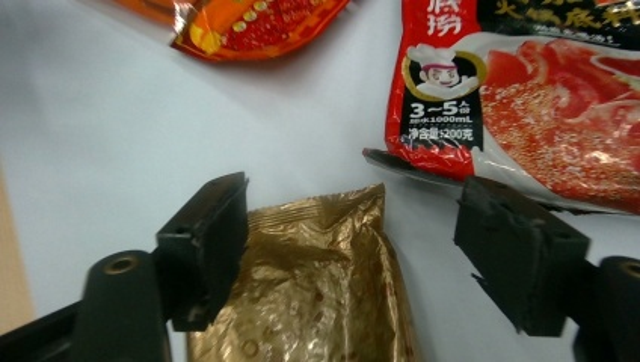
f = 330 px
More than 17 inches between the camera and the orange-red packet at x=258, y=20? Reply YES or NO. NO
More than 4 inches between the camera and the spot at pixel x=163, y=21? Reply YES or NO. YES
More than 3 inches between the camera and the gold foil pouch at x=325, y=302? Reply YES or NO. YES
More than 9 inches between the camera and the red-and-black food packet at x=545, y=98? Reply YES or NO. NO
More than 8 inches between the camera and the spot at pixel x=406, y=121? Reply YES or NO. NO
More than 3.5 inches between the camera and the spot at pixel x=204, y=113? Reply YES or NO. YES
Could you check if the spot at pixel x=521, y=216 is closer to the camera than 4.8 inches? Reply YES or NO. YES
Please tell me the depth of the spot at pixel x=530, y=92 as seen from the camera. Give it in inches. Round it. 5 inches
